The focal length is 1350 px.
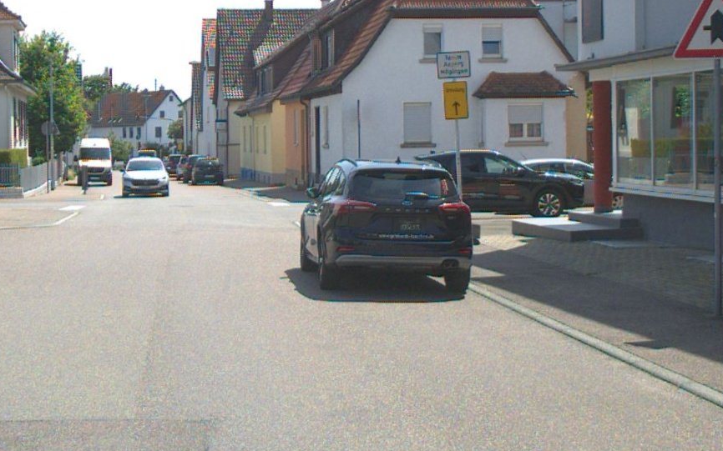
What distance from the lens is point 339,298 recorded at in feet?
49.8

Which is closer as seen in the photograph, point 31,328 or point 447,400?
point 447,400

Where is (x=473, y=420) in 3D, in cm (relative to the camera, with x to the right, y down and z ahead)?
(67, 112, 823)

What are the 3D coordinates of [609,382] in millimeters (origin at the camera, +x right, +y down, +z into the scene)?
(1734, 1050, 9678)

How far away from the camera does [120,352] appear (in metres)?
10.7

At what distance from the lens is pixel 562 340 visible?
11.9 metres

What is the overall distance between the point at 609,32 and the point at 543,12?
29.2 meters

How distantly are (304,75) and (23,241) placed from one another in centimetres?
3345

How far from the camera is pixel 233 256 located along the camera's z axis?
21147mm

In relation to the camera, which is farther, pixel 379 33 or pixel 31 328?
pixel 379 33

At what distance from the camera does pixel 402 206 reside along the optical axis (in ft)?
50.6

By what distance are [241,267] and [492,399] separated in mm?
10739

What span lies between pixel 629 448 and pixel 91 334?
5896 millimetres

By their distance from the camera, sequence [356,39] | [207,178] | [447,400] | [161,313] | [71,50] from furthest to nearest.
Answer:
[71,50] → [207,178] → [356,39] → [161,313] → [447,400]

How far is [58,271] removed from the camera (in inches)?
726

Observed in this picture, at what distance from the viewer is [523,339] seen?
12002mm

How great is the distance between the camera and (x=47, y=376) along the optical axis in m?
9.57

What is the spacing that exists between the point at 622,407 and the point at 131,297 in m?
7.58

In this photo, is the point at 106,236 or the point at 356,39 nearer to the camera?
the point at 106,236

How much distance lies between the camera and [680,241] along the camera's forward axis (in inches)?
842

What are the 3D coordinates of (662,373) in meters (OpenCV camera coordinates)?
(2.20, 1.03, 10.14)

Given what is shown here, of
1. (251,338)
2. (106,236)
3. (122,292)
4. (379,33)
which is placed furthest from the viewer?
(379,33)

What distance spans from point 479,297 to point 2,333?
5.94m
